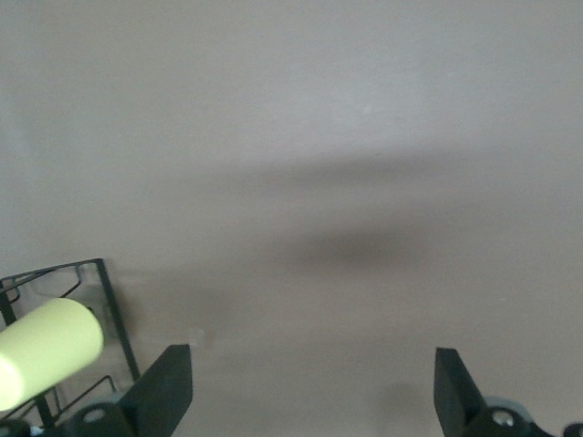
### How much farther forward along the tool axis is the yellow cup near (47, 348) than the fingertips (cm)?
17.0

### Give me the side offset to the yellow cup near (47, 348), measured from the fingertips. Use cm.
left 23.4

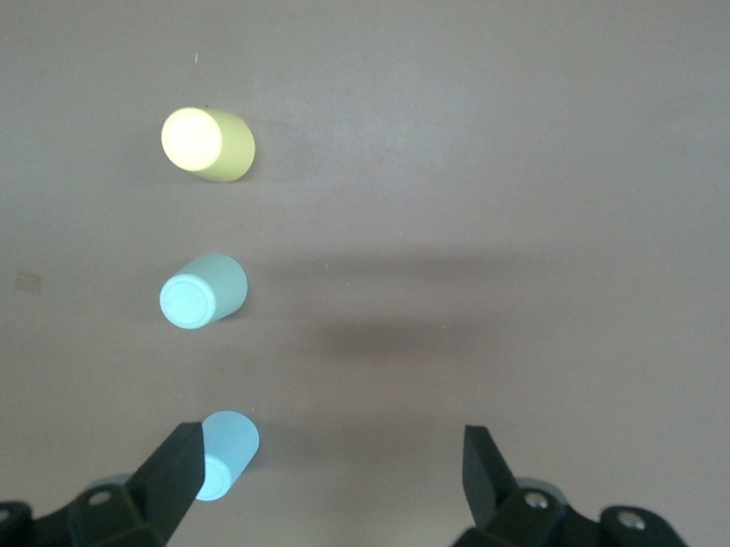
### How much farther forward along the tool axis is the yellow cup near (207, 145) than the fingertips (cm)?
26.0

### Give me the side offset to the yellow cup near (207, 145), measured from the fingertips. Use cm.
left 13.4

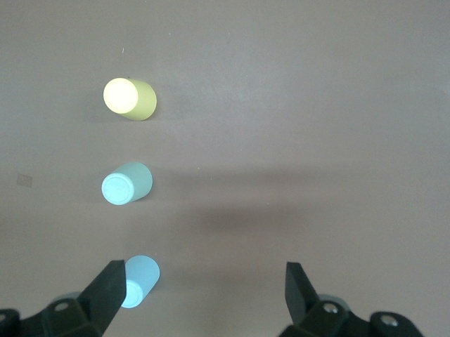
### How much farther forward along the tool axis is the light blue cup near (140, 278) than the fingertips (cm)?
32.8

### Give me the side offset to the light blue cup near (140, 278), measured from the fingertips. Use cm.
left 14.8

